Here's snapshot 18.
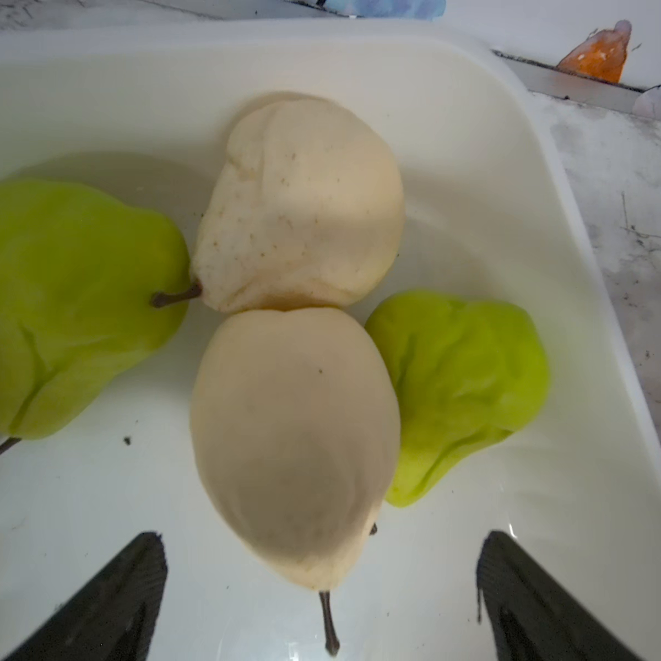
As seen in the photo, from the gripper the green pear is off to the left.
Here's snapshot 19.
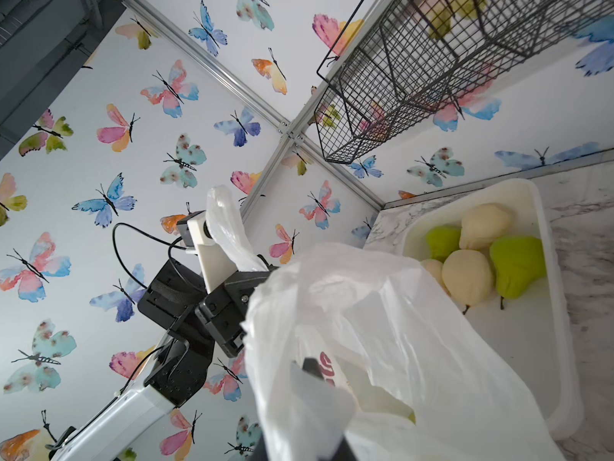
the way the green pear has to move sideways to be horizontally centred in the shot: left.
